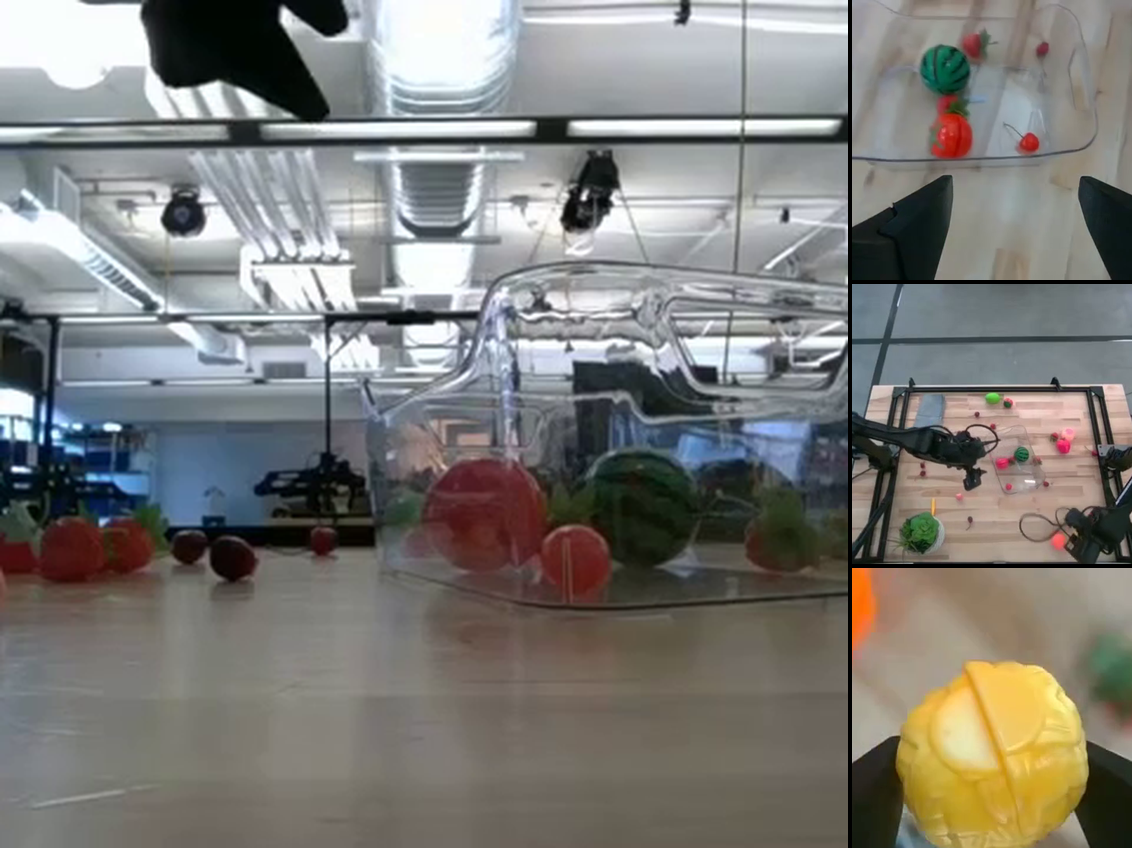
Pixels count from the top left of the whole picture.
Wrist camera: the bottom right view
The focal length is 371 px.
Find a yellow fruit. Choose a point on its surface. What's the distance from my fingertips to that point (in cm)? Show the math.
Where the fingertips would meet: at (995, 752), depth ≈ 10.9 cm
Yellow fruit: at (993, 759), depth ≈ 7.8 cm
Forward = object depth - fingertip depth = 7.8 - 10.9 = -3.1 cm
Right of the fingertips ≈ -0.3 cm
Down from the fingertips ≈ -0.4 cm
Straight-line distance = sqrt(forward^2 + right^2 + down^2) = sqrt((-3.1)^2 + (-0.3)^2 + (-0.4)^2) = 3.1 cm
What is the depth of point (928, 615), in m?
0.154
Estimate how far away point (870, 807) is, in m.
0.072
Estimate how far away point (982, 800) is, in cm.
7.8
